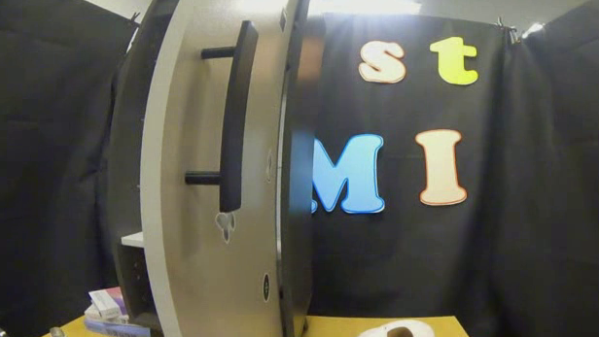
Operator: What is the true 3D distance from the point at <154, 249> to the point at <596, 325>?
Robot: around 33.9in
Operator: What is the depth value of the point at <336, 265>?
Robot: around 37.7in
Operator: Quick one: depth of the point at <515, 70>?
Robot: around 33.7in
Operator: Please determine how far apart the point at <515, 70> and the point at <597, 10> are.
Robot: around 16.4in
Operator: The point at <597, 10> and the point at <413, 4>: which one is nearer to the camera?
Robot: the point at <597, 10>
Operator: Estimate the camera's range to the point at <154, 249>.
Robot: around 6.4in
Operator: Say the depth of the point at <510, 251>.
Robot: around 29.6in
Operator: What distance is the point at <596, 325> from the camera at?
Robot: around 15.0in
